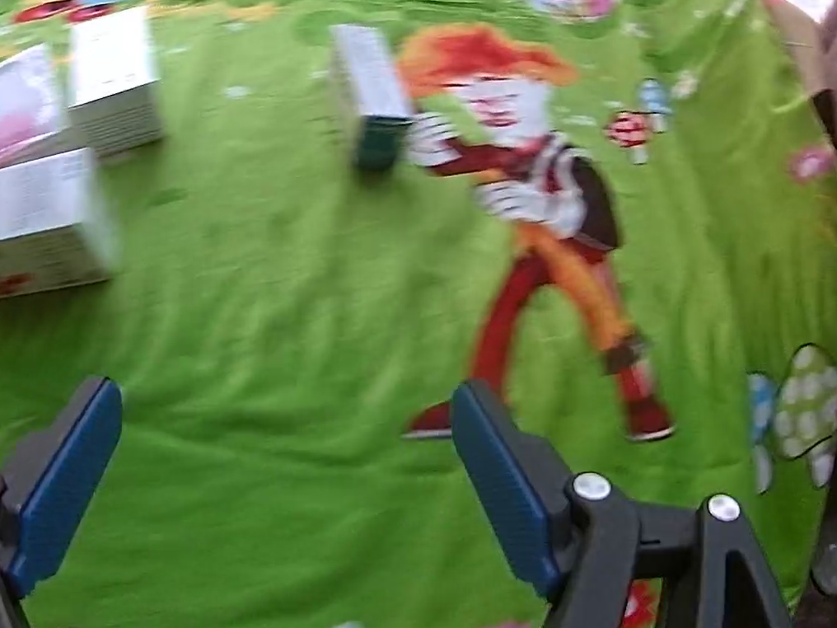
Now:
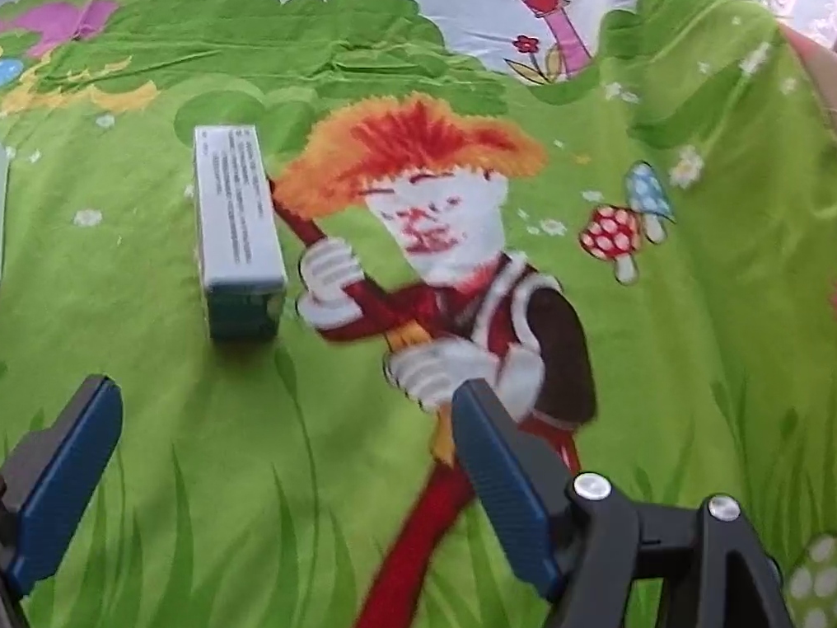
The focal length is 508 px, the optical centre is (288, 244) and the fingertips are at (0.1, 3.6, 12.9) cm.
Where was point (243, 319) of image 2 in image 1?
[383, 149]
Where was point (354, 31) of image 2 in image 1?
out of view
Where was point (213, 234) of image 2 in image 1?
[363, 89]
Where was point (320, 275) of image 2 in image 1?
[419, 135]
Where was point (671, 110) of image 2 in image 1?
[674, 45]
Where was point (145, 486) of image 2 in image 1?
[306, 267]
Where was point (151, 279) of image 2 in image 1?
[299, 130]
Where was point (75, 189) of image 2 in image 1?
[221, 73]
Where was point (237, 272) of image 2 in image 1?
[384, 111]
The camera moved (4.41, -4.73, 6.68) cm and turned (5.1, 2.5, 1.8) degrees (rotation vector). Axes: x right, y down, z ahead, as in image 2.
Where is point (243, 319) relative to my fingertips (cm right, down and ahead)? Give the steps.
In image 1: (383, 149)
Lens distortion: small
Corrected for the turn = (383, 149) rotated by (-5.1, -2.5, -1.8) degrees = (357, 193)
Parallax in y = 193 - 319 = -126 px
Pixels from centre = 193 - 244 = -51 px
Depth = (focal length × move down - pixels from centre × move ahead) / parallax = (508 × (-4.73) - (-51) × 6.68) / (-126) = (-2402.84 - (-340.68)) / (-126) = -2062.16 / (-126) = 16.4 cm
Right of the camera = (x - centre x) × depth / focal length = (243 - 288) × 16.4 / 508 = -1.5 cm
Down from the camera = (y - centre y) × depth / focal length = (319 - 244) × 16.4 / 508 = 2.4 cm
From the fingertips = (right, down, depth) - fingertips = (-1.5, 2.4, 16.4) - (0.1, 3.6, 12.9) = (-1.6, -1.2, 3.5) cm
Between the fingers? no
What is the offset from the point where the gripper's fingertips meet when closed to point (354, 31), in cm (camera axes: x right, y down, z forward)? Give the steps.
In image 1: out of view, so can't triangulate
Depth ≈ 28.4 cm
Right of the camera ≈ 4.0 cm
Down from the camera ≈ -12.8 cm
From the fingertips = (right, down, depth) - fingertips = (4.0, -12.8, 28.4) - (0.1, 3.6, 12.9) = (3.9, -16.4, 15.5) cm
Between the fingers? no
